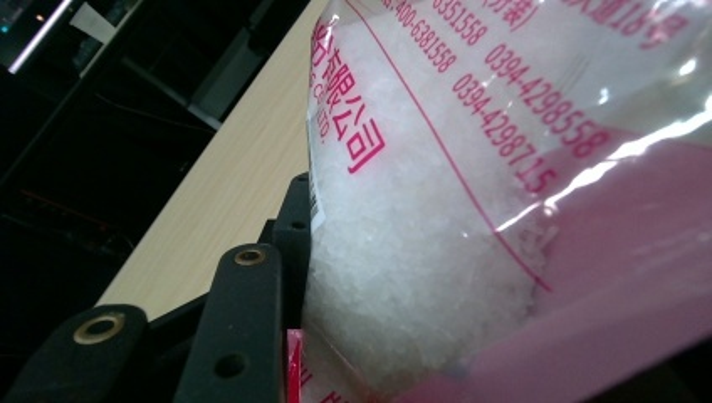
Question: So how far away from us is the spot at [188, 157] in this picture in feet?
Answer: 5.6 ft

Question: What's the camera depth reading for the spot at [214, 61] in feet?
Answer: 5.4 ft

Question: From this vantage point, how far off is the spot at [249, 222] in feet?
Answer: 1.0 ft

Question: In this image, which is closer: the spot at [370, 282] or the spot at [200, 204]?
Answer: the spot at [370, 282]

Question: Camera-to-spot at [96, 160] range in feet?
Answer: 4.5 ft

